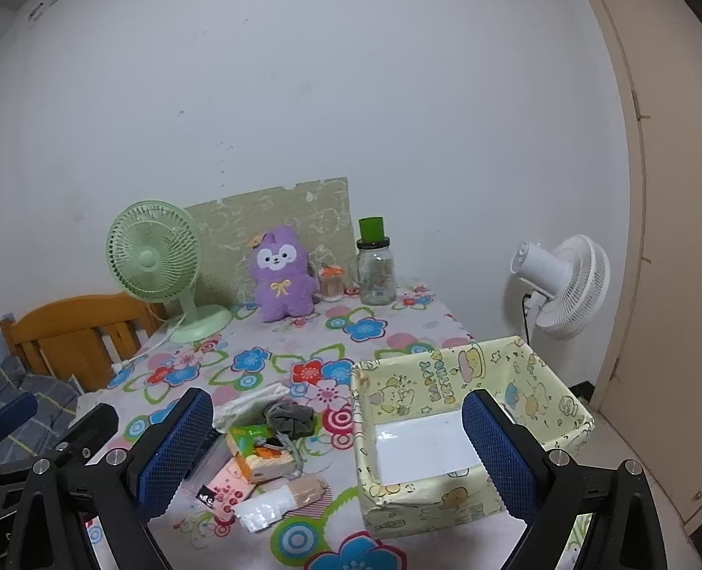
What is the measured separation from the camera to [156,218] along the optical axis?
0.49 m

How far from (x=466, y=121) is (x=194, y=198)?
0.73 meters

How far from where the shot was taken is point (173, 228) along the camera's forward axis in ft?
1.66

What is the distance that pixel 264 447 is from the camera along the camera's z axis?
283 millimetres

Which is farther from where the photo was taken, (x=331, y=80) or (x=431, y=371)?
(x=331, y=80)

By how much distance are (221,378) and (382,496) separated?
0.39 meters

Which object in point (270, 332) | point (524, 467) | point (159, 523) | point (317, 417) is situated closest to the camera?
point (524, 467)

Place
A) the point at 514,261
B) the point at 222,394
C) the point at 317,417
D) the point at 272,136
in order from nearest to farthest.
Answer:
1. the point at 317,417
2. the point at 222,394
3. the point at 272,136
4. the point at 514,261

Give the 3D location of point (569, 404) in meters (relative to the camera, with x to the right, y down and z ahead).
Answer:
(0.190, 0.099, 0.201)

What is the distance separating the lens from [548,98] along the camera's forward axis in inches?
26.20

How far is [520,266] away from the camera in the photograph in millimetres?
672

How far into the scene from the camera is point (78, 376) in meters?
0.74

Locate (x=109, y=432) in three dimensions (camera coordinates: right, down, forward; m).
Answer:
(-0.124, 0.074, 0.108)

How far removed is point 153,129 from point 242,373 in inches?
25.99

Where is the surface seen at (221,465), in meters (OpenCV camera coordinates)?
(-0.142, 0.197, 0.273)

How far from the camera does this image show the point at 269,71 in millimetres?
600

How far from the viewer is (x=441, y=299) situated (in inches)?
33.01

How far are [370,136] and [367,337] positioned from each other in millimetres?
475

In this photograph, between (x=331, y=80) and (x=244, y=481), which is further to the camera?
(x=331, y=80)

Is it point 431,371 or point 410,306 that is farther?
point 410,306

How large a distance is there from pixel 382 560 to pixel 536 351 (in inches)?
39.72

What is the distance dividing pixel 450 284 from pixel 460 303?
7.0 centimetres

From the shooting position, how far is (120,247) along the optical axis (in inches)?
18.96
